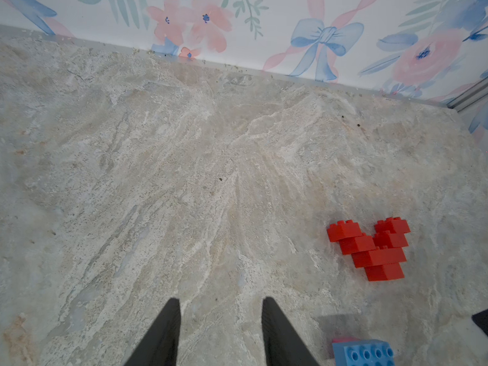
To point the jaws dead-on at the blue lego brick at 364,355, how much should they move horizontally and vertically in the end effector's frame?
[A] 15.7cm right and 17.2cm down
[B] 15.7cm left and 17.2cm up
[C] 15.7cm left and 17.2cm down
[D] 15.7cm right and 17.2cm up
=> [A]
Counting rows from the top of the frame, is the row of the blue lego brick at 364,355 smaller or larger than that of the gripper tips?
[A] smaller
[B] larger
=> [B]
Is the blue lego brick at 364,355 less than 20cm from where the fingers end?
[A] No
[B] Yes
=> [A]
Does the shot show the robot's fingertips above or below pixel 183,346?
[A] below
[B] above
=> [B]
